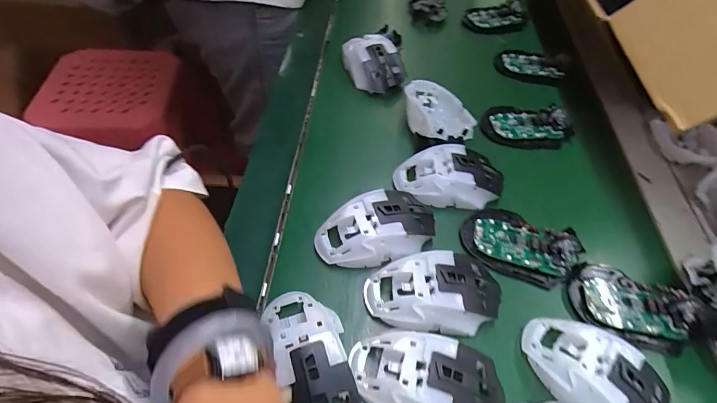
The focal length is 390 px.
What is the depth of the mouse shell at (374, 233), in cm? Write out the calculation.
Edges: (315, 249), (430, 208)
True size ≈ 11.4 cm
Apparent size = √((430 - 315)² + (249 - 208)²) = 122 px
Distance = focal length · true size / apparent size = 390 · 11.4 / 122 = 36.4 cm
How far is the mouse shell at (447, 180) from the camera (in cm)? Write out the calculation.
Edges: (392, 174), (503, 181)
True size ≈ 11.6 cm
Apparent size = √((503 - 392)² + (181 - 174)²) = 111 px
Distance = focal length · true size / apparent size = 390 · 11.6 / 111 = 40.8 cm
